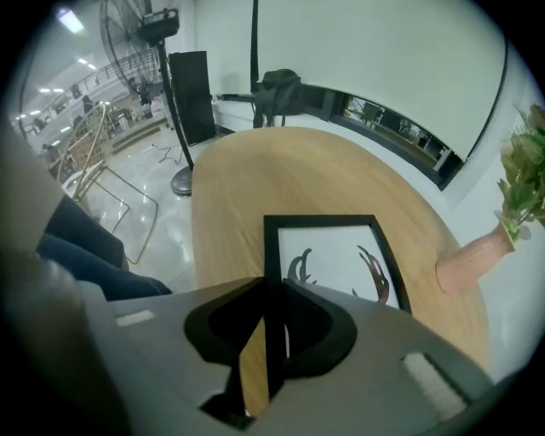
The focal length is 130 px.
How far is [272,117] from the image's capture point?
0.782 m

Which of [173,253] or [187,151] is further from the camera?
[187,151]

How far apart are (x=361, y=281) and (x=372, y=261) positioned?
29 millimetres

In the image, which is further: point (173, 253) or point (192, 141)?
point (192, 141)

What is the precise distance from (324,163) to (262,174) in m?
0.129

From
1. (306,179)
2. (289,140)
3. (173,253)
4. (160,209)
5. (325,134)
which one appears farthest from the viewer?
(160,209)

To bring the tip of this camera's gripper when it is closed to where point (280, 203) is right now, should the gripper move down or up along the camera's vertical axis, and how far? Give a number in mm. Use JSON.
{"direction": "up", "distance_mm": 68}

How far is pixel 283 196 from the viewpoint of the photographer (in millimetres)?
173

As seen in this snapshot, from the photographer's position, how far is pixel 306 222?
13.9cm

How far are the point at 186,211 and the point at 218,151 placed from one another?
61.8cm

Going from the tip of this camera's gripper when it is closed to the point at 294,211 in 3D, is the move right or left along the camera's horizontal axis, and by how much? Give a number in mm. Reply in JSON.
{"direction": "right", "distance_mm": 32}

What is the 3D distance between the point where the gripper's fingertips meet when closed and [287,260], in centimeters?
2.7

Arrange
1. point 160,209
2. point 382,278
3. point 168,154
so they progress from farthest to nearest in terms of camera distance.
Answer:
point 168,154
point 160,209
point 382,278

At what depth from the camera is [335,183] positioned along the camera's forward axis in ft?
0.643

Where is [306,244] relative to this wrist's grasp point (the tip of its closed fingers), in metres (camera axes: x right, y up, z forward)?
(0.041, 0.021, 0.024)

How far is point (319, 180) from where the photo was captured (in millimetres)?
198

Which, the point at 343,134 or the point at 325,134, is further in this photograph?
the point at 343,134

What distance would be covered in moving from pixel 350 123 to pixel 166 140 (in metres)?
2.328

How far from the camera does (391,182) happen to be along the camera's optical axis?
22.2 cm

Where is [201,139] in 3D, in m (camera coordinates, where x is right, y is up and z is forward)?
(-0.874, 0.911, 1.294)

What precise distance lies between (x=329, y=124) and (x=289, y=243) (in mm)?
973

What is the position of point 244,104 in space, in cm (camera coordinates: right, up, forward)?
(-32.1, 121.6, 113.5)

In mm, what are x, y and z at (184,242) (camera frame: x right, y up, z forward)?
(-475, -146, 593)

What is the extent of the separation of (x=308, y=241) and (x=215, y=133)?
1801 mm

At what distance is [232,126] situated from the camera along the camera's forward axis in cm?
123.8

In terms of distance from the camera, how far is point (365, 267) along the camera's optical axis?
0.120 meters

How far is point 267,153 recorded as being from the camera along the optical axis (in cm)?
24.7
